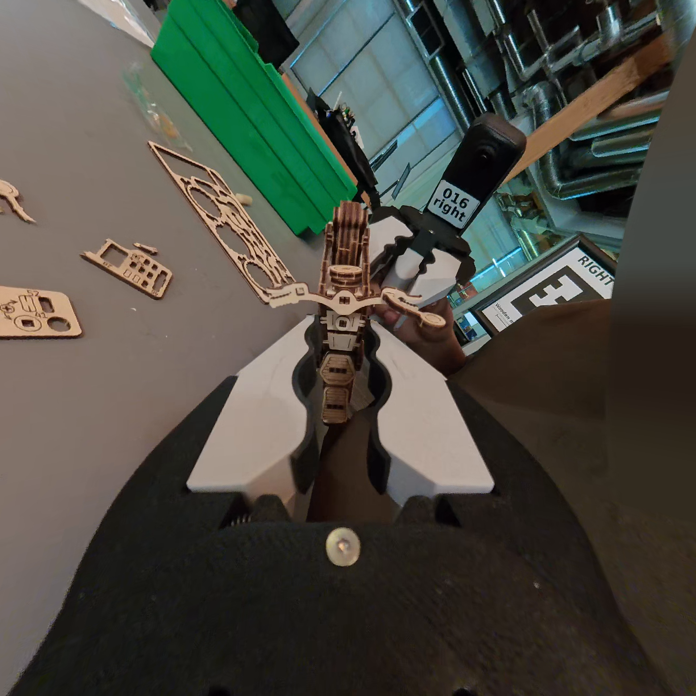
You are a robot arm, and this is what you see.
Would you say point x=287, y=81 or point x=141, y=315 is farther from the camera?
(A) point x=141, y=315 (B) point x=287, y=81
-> (B)
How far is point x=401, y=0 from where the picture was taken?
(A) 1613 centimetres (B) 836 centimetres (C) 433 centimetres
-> (C)
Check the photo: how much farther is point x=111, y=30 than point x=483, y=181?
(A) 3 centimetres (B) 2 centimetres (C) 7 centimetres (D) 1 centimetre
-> (C)
